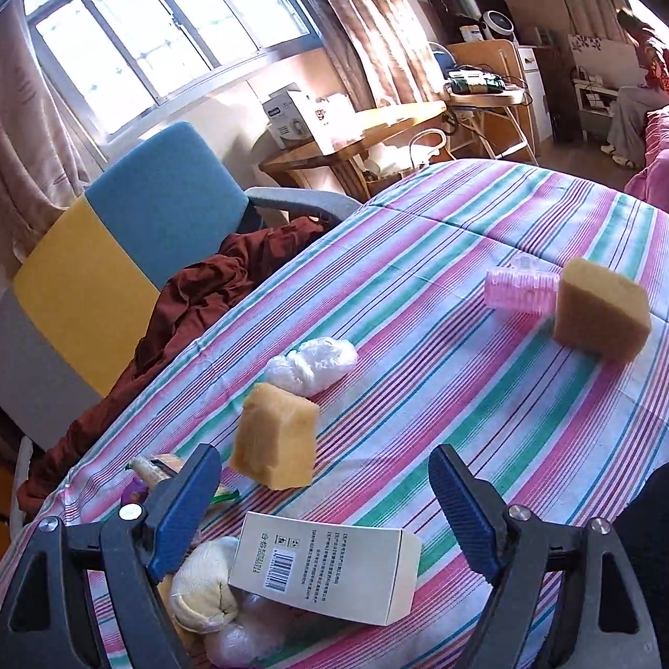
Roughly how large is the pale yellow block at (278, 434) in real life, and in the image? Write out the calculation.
Real size ~ 6.8 cm
Edges: (266, 486), (289, 392)
Apparent size = sqrt((289 - 266)**2 + (486 - 392)**2) = 97 px
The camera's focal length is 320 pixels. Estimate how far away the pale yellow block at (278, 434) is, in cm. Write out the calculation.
Distance = focal length * real size / apparent size = 320 * 6.8 / 97 = 22.4 cm
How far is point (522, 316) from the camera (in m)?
0.227
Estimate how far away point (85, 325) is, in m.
0.736
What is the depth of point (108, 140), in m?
0.742
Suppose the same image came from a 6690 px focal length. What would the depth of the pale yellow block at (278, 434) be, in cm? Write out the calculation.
Distance = focal length * real size / apparent size = 6690 * 6.8 / 97 = 469.0 cm
